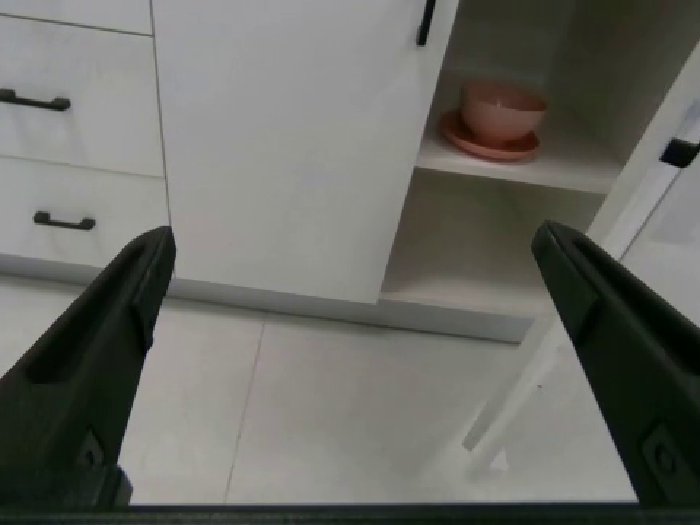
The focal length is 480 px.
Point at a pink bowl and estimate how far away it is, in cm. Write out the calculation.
Location: (502, 110)
Endpoints: (462, 106), (539, 119)
Size in the image = √((539 − 462)² + (119 − 106)²) = 78 px
Actual size ≈ 12.2 cm
Distance from the camera = focal length × actual size / size in the image = 480 × 12.2 / 78 = 75.1 cm
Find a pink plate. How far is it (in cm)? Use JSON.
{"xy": [508, 152], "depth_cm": 76.8}
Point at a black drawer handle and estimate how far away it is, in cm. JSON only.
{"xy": [6, 95], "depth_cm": 68.4}
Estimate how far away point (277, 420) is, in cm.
81.4
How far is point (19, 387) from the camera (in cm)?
7.7
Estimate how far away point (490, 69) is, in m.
1.097
